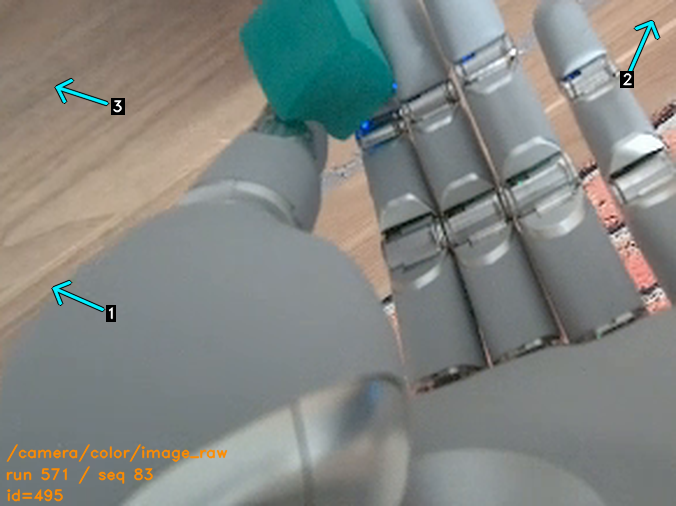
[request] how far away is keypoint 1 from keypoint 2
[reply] The straight-line distance between keypoint 2 and keypoint 1 is 387 mm.
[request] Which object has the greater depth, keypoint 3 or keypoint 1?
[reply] As for keypoint 3 and keypoint 1, the farther away is keypoint 1.
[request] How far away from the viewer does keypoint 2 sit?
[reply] The distance from the camera to keypoint 2 is 319 mm.
